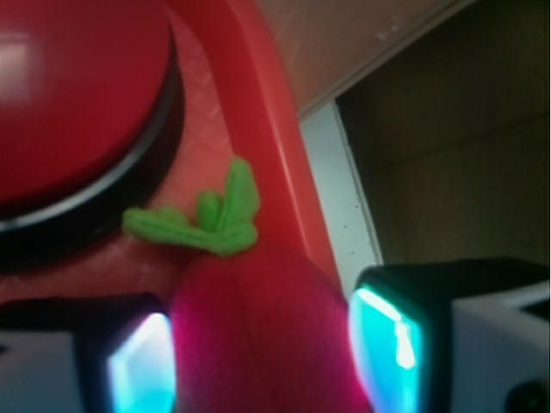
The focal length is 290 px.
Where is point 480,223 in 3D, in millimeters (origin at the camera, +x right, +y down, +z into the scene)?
(81, 5, 100)

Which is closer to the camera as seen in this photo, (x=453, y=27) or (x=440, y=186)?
(x=453, y=27)

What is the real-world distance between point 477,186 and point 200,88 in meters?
0.102

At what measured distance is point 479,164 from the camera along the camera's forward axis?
0.096m

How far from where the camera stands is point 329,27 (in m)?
0.070

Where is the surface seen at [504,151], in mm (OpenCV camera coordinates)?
(82, -20, 89)

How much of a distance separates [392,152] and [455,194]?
30 millimetres

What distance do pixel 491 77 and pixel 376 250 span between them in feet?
0.254

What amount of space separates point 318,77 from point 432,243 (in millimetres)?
84

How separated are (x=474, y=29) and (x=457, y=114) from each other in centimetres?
2.8

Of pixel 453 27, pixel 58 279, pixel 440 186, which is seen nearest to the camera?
pixel 58 279

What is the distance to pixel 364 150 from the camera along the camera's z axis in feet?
0.413

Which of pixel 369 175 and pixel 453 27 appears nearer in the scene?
pixel 453 27

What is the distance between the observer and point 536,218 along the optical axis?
8.6 centimetres

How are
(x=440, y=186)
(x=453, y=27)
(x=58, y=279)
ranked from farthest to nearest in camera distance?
1. (x=440, y=186)
2. (x=453, y=27)
3. (x=58, y=279)

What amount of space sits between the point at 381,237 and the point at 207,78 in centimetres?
9.8

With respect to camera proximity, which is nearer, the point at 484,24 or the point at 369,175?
the point at 484,24

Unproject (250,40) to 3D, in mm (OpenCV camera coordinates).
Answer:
(-3, -47, 77)

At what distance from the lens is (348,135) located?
0.417 ft

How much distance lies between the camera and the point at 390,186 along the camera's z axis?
0.401ft

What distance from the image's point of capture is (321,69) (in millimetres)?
76

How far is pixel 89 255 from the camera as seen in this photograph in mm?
70

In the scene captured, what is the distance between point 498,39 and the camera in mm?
80
